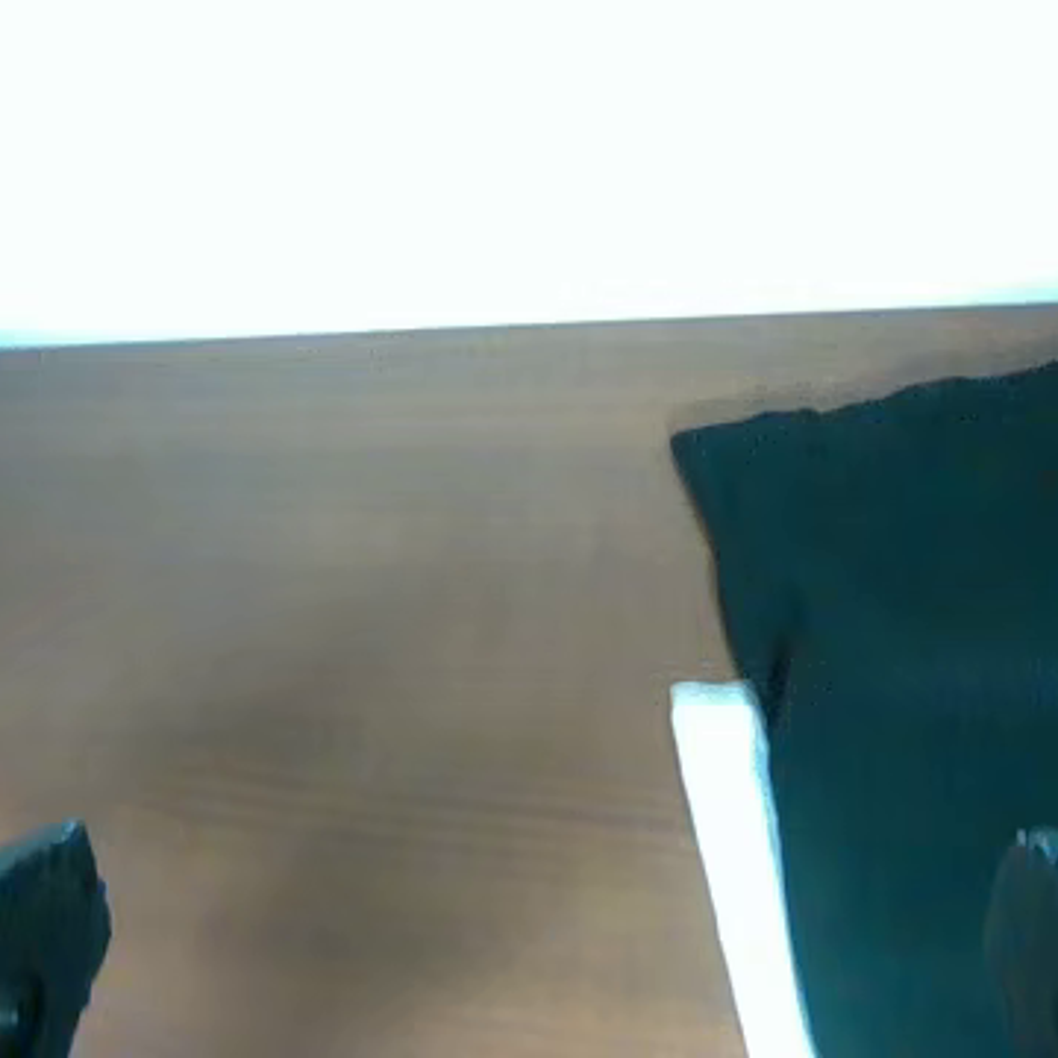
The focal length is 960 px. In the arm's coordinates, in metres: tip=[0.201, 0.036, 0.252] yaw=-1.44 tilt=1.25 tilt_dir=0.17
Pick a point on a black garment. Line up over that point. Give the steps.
Black garment: at (1056, 636)
Spot straight below the gripper: below the image
Error right in the image ~ 0.185 m
Error up in the image ~ 0.220 m
Image right, in the arm's axes = (cos(yaw), sin(yaw)) = (cos(-1.44), sin(-1.44)) = (0.130, -0.991)
Image up, in the arm's axes = (-sin(yaw), cos(yaw)) = (0.991, 0.130)
Move = error right * image right + error up * image up = 0.185 * (0.130, -0.991) + 0.220 * (0.991, 0.130) = (0.242, -0.155) m
Target = tip + move = (0.201, 0.036) + (0.242, -0.155) = (0.443, -0.119) m
Length of the move = sqrt(0.242**2 + (-0.155)**2) = 0.287 m
Already lined up (within 0.02 m)? 0.287 >= 0.02, so no
